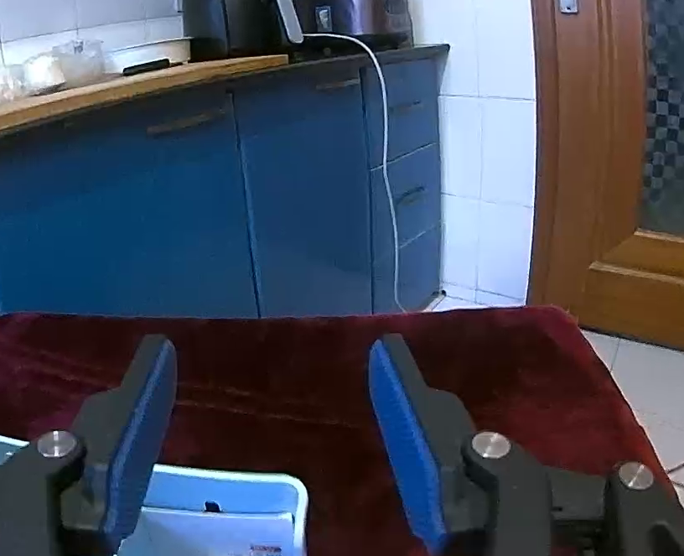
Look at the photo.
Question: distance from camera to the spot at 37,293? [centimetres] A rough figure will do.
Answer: Approximately 60 centimetres.

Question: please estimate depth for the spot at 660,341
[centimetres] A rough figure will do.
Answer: About 124 centimetres from the camera.

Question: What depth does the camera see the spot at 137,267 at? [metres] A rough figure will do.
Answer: About 0.72 metres.

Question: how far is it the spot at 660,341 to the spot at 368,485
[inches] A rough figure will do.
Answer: My estimate is 51 inches.

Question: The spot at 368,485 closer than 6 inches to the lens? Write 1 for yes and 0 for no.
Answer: 0

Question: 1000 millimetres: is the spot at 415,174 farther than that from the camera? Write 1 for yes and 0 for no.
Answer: 1

